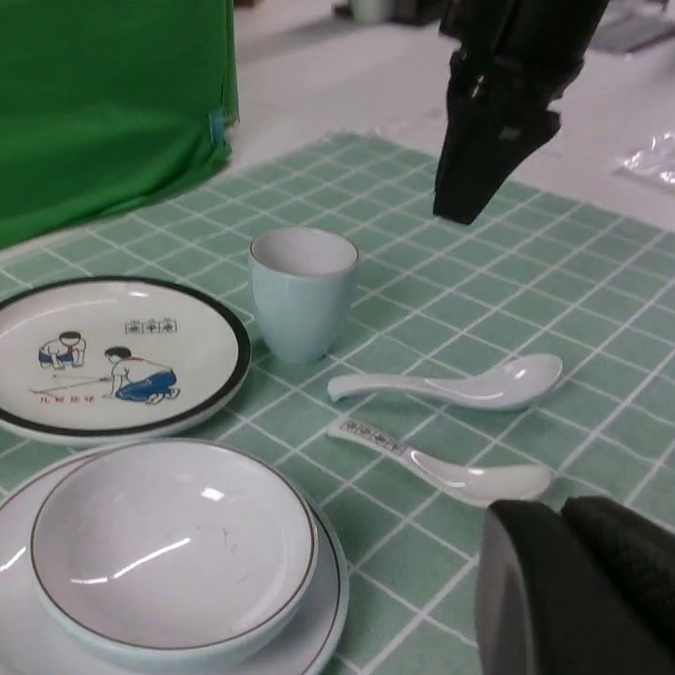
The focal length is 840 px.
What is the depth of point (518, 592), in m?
0.097
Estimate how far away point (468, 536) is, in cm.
45.5
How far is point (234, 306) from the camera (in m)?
0.650
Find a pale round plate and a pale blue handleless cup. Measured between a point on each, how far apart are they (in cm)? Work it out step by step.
Pale round plate: at (103, 359), depth: about 57.4 cm
Pale blue handleless cup: at (304, 259), depth: about 58.7 cm
Difference across the image: about 15.4 cm
Depth difference = 58.7 - 57.4 = 1.3 cm
Total distance = sqrt(difference across the image^2 + depth difference^2) = sqrt(15.4^2 + 1.3^2) = 15.5 cm
